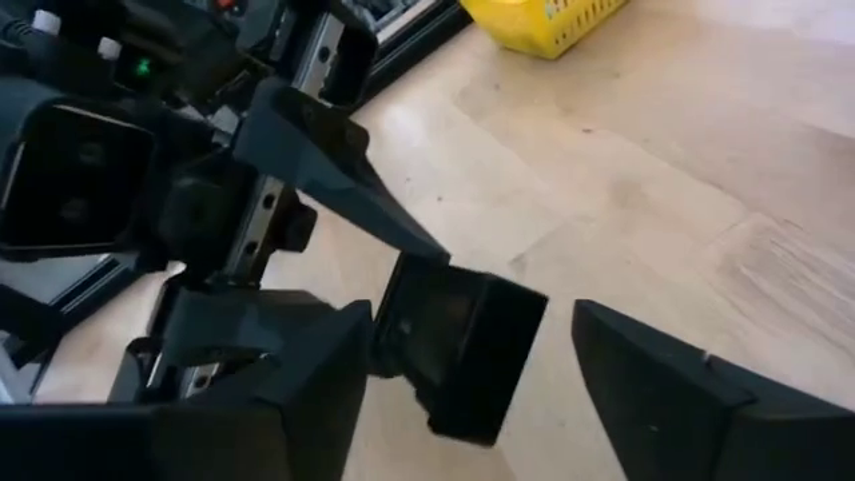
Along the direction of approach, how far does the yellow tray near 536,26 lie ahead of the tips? 0.251 m
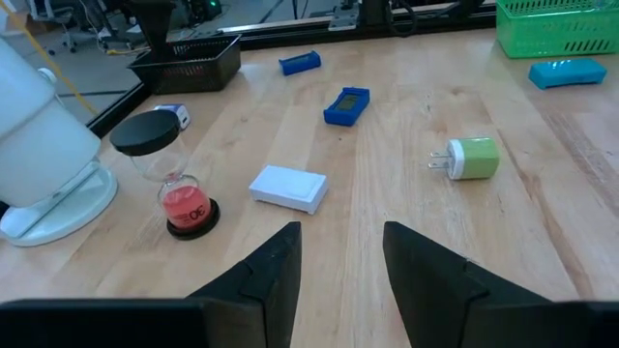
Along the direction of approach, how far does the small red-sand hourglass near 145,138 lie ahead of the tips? 0.100 m
